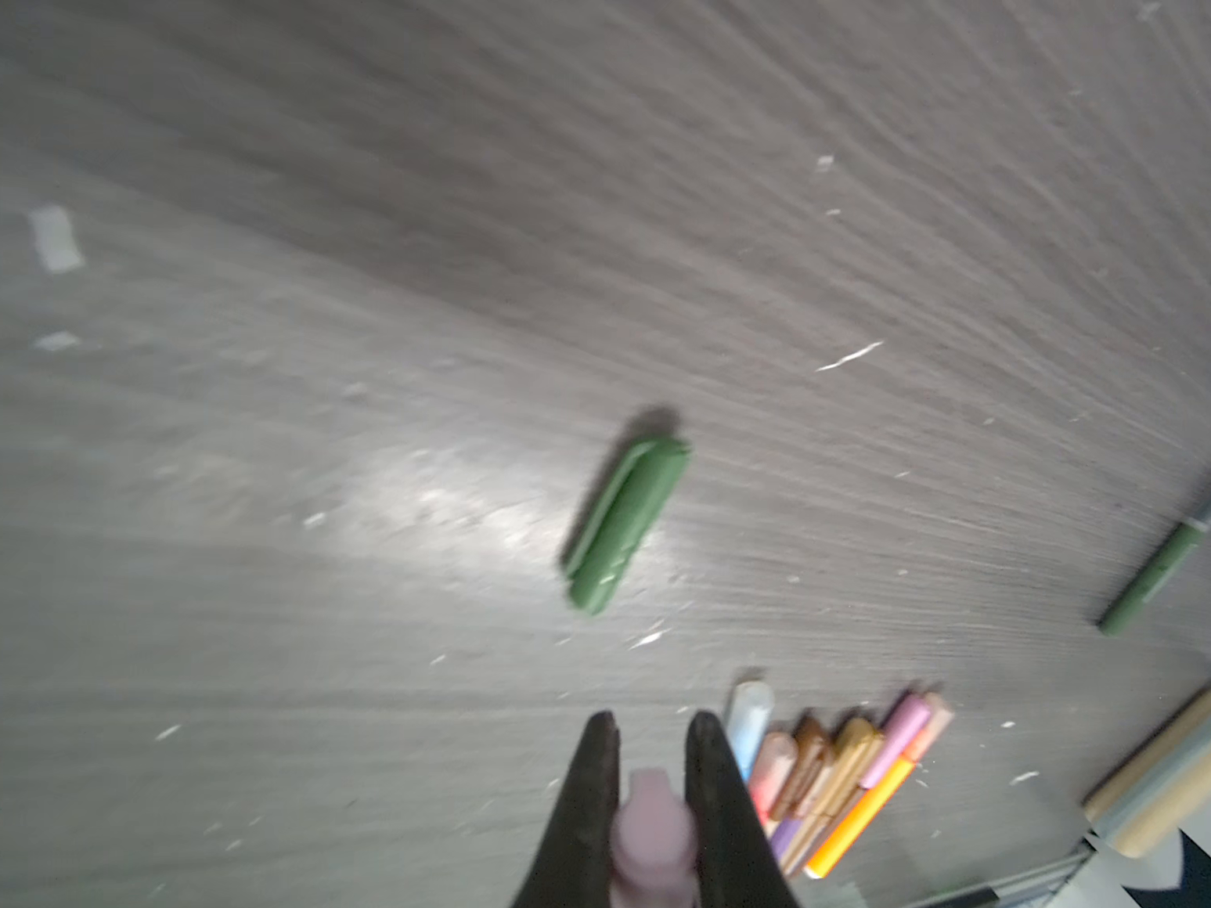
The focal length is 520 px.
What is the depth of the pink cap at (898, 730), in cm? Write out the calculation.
True span ≈ 4.9 cm
Edges: (866, 770), (923, 701)
Span in the image = √((923 - 866)² + (770 - 701)²) = 89 px
Depth = focal length × true span / span in the image = 520 × 4.9 / 89 = 28.6 cm
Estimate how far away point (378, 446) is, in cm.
13.0
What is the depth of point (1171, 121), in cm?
17.8
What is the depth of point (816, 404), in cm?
17.5
